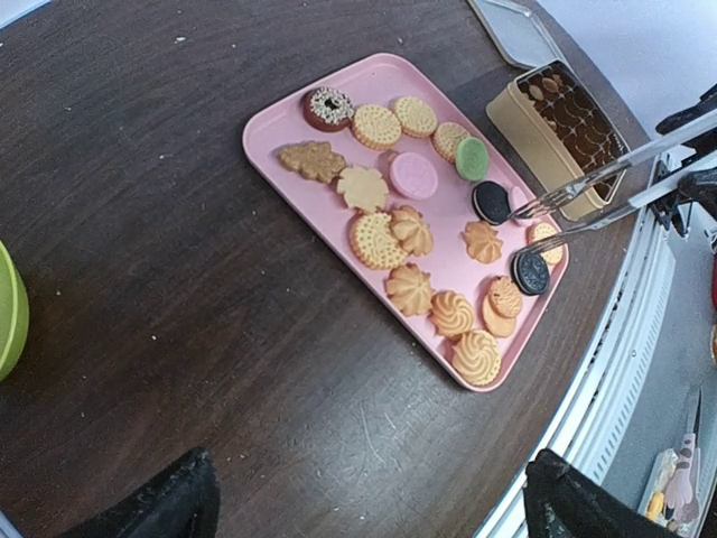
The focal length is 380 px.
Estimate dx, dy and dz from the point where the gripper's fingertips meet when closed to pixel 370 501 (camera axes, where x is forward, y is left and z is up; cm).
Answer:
(15.8, 0.0, -11.3)

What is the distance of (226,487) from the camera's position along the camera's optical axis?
21.8cm

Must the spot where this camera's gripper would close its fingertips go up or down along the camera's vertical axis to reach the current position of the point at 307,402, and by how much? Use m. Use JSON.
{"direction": "down", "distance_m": 0.033}

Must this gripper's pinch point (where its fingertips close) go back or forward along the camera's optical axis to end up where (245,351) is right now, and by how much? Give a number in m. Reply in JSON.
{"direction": "forward", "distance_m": 0.155}

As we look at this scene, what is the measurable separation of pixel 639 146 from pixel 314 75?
0.659m

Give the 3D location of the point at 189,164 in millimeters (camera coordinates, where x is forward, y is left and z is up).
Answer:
(264, 140, 91)

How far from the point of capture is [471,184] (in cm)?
35.9

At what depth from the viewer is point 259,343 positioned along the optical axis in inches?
9.96

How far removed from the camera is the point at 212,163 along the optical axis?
271mm

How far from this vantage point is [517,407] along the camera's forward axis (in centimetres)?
32.1

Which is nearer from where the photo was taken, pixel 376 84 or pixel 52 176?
pixel 52 176

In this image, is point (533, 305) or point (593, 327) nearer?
point (533, 305)

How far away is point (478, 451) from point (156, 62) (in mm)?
455

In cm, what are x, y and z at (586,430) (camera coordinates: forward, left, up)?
(34.8, -24.1, -16.6)

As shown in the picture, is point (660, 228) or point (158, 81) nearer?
point (158, 81)

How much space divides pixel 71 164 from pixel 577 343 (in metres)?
0.516

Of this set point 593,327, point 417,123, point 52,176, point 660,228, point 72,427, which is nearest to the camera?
point 72,427

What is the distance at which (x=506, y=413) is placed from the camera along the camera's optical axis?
12.41 inches

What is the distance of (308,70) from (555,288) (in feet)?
1.103

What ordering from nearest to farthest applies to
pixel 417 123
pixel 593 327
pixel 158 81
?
pixel 158 81, pixel 417 123, pixel 593 327

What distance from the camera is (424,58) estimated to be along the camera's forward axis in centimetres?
39.7

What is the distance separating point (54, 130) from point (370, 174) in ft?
0.915

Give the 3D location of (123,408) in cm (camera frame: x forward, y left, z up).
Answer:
(20.6, 16.3, -8.5)

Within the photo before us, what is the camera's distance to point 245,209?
273 mm

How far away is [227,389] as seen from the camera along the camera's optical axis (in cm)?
23.7

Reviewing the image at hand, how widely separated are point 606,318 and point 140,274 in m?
0.489

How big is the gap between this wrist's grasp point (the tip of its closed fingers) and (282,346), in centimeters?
17.7
